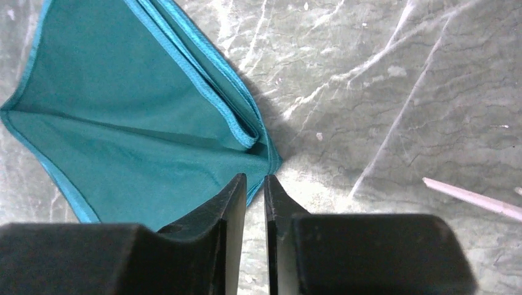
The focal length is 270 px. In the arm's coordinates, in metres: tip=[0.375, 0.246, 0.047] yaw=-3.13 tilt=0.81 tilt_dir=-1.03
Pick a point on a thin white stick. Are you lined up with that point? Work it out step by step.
Thin white stick: at (493, 205)
Where the gripper would land if lowered straight down: (280, 165)
Gap right in the image ≈ 0.115 m
Gap up in the image ≈ -0.008 m
Image right, in the arm's axes = (cos(yaw), sin(yaw)) = (cos(-3.13), sin(-3.13)) = (-1.000, -0.012)
Image up, in the arm's axes = (-sin(yaw), cos(yaw)) = (0.012, -1.000)
Move = gap right · image right + gap up · image up = 0.115 · (-1.000, -0.012) + (-0.008) · (0.012, -1.000) = (-0.115, 0.007) m
Target = tip + move = (0.375, 0.246) + (-0.115, 0.007) = (0.260, 0.253) m
Distance to move = √((-0.115)² + 0.007²) = 0.115 m
Lined up (within 0.02 m)? 0.115 ≥ 0.02, so no
